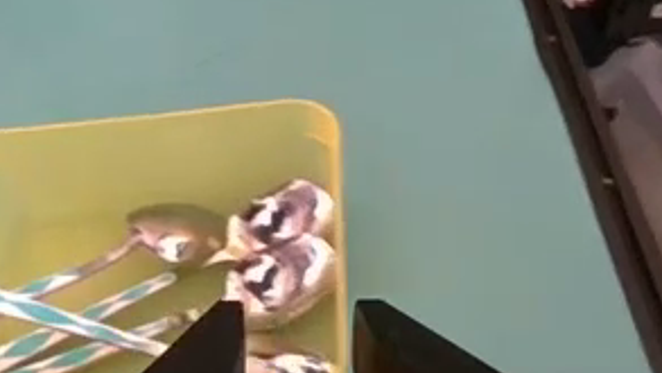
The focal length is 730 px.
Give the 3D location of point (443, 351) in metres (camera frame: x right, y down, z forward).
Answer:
(0.013, 0.019, 0.088)

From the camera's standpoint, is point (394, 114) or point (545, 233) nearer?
point (545, 233)

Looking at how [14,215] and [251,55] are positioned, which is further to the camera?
[251,55]

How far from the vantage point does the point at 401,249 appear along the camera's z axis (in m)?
0.333

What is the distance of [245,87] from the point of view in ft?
1.288

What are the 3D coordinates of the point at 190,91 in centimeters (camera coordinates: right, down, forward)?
(-7.7, -5.2, 39.4)

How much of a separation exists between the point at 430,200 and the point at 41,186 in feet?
0.590

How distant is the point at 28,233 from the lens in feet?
1.113

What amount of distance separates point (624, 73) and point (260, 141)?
3.600 feet

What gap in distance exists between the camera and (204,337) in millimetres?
88

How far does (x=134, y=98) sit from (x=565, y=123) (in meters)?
0.222

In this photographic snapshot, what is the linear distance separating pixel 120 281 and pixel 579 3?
44.4 centimetres

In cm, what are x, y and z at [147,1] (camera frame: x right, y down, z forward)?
(-11.2, -11.3, 43.5)

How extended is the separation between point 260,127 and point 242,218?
0.040 meters

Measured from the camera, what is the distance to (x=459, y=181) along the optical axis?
1.149ft

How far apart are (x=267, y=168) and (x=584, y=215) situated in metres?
0.139

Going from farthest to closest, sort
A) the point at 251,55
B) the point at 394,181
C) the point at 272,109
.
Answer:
the point at 251,55 → the point at 394,181 → the point at 272,109

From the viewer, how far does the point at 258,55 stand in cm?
40.3

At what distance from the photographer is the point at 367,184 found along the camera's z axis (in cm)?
35.4

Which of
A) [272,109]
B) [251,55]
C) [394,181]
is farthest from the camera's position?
[251,55]

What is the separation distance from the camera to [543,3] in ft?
1.356

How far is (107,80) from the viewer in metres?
0.405

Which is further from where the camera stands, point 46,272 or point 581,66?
point 581,66
